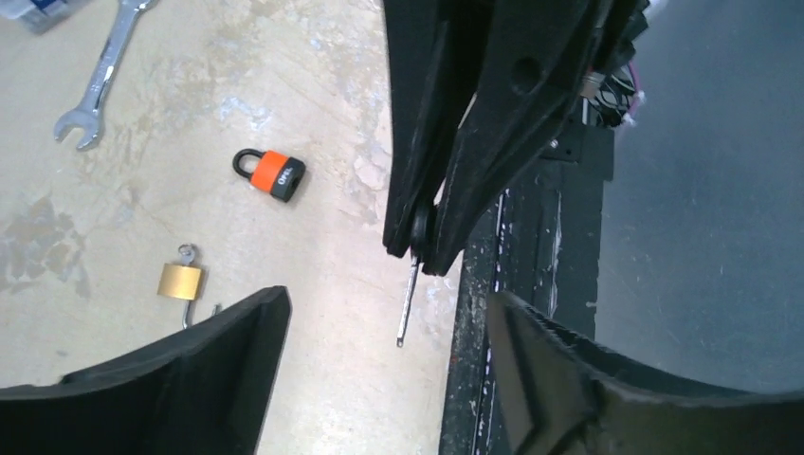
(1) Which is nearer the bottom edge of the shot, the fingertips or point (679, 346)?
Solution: Point (679, 346).
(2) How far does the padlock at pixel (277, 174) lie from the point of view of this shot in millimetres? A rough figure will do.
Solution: 418 millimeters.
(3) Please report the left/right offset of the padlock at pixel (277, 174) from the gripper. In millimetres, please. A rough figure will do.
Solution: Left by 126 millimeters.
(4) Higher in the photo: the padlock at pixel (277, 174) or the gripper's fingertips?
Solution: The padlock at pixel (277, 174).
